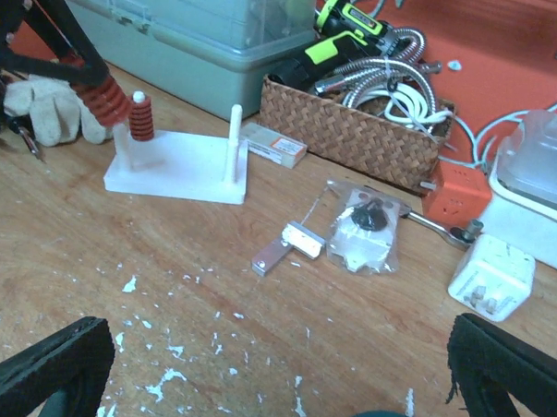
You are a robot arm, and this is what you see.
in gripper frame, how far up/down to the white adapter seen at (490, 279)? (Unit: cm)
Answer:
The gripper should go 13.8 cm down.
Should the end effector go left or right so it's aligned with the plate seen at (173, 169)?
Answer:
That's left.
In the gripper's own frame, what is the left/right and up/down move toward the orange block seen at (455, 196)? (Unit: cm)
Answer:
The gripper should go 21.0 cm right and 10.9 cm down.
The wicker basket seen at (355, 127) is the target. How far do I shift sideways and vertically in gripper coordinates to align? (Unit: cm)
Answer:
It's 9.5 cm right and 4.6 cm down.
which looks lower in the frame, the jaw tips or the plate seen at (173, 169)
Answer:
The jaw tips are lower in the frame.
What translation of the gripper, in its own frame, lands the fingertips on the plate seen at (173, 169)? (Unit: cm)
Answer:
Using the gripper's own axes, the move from the fingertips to the plate seen at (173, 169) is 13.2 cm left, 8.0 cm down and 33.4 cm forward.
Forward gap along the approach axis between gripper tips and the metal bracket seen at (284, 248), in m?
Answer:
Around 0.245 m to go.
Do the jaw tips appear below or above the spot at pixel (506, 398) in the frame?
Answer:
The jaw tips appear above the spot at pixel (506, 398) in the frame.
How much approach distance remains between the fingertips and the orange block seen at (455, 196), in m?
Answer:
That'd be 0.325 m.
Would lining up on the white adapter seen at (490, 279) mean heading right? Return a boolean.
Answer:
true
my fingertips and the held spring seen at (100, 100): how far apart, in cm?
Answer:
It's 23.0 cm.
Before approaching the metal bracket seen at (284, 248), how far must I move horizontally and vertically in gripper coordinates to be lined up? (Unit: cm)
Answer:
Move 0.3 cm right and 13.3 cm down.
